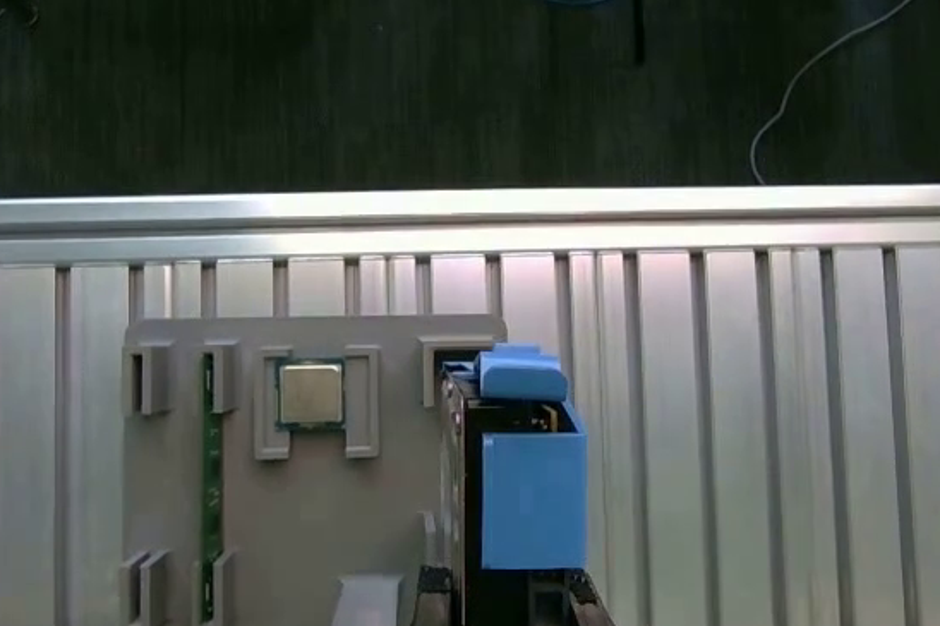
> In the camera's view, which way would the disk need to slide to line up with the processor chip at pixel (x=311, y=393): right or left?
left
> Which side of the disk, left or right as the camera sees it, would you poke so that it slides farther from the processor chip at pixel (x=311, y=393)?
left
